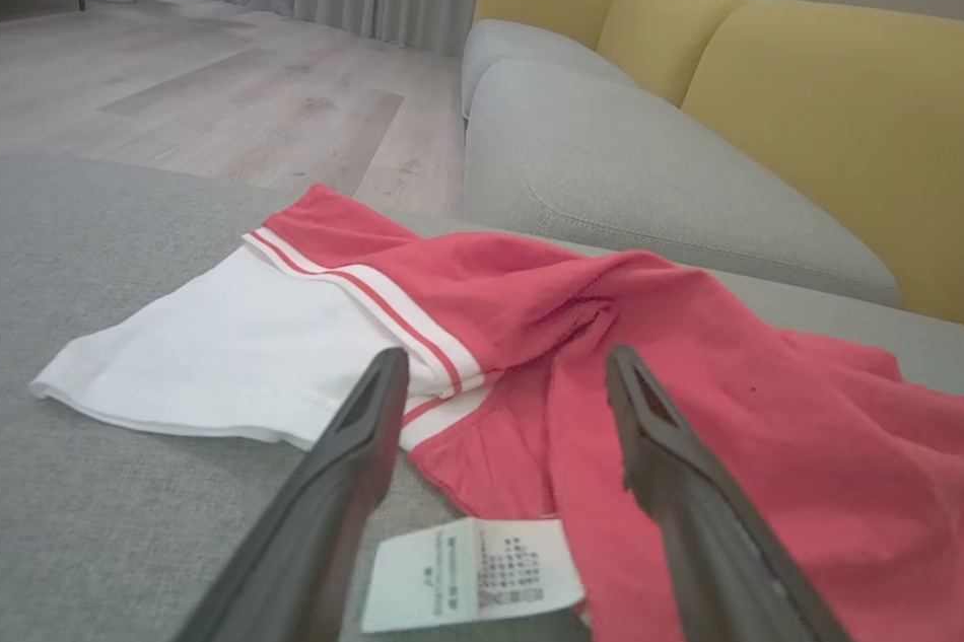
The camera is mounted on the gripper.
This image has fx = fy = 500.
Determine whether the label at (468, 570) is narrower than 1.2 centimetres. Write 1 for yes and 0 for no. 0
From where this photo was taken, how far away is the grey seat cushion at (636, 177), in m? 0.64
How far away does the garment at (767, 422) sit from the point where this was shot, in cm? 19
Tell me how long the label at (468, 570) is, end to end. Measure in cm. 6
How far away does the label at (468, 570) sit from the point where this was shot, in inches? 6
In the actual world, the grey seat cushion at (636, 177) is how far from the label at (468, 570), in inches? 23
